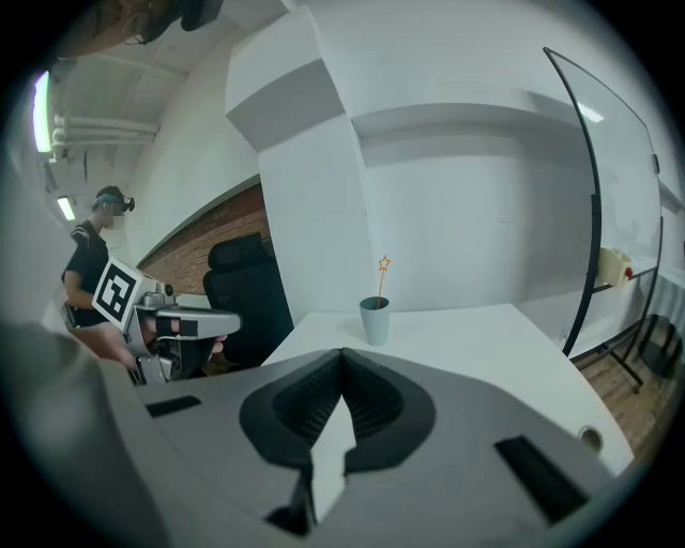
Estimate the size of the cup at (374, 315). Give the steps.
Physical size ≈ 12.5 cm
Edges: (373, 296), (377, 344)
Size in the image = sqrt((377 - 373)^2 + (344 - 296)^2) = 48 px
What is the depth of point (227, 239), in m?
0.95
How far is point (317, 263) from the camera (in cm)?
58.8
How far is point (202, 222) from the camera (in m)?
0.99
